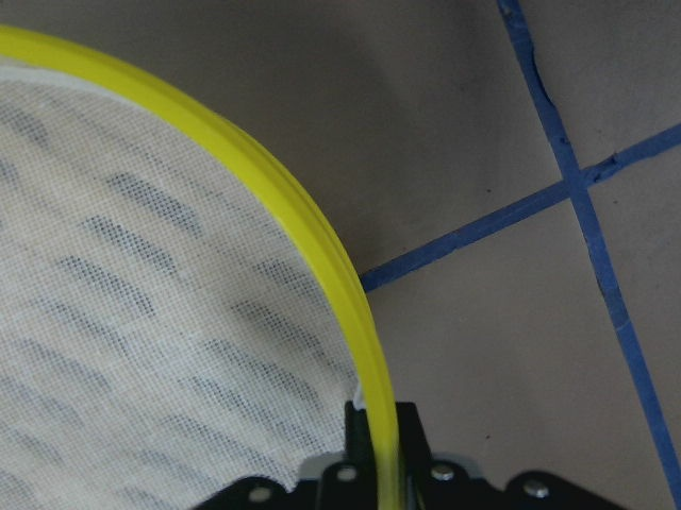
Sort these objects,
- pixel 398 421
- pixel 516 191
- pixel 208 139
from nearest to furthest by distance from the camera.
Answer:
pixel 208 139 → pixel 398 421 → pixel 516 191

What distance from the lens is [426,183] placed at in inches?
9.64

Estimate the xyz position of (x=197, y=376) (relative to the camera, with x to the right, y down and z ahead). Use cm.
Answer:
(-4.5, 3.8, 15.3)

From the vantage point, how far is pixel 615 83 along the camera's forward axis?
0.247m

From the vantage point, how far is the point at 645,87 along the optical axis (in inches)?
9.81

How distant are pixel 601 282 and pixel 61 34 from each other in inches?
11.37

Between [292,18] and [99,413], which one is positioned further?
[292,18]

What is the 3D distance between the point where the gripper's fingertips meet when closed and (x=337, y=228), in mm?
110

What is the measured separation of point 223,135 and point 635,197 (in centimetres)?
23.0

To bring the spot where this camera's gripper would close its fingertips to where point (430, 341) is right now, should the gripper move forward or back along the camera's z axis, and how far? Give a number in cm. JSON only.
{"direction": "forward", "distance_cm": 9.8}

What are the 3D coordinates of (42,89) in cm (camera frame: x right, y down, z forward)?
(-8.1, -4.5, 13.3)

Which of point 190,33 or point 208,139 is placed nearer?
point 208,139

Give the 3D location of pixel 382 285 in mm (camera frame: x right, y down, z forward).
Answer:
(20, 15, 251)

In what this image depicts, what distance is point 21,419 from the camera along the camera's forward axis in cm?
15.1

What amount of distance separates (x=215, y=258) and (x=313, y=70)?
0.124 metres

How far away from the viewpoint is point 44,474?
0.509 ft

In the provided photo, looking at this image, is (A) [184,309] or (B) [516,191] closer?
(A) [184,309]

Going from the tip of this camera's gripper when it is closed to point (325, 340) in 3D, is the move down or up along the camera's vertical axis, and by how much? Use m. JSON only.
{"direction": "up", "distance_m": 0.032}

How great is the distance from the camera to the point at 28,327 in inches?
5.79

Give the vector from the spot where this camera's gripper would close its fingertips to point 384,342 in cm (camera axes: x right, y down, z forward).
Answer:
(1.0, -1.2, 9.6)

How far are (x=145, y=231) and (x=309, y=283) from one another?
1.97 inches

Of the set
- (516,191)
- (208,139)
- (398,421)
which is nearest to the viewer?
(208,139)

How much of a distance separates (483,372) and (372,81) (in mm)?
160

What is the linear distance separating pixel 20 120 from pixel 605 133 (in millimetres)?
251

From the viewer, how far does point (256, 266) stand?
0.147 metres

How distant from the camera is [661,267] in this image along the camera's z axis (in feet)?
0.872

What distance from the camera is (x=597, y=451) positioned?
0.917 ft
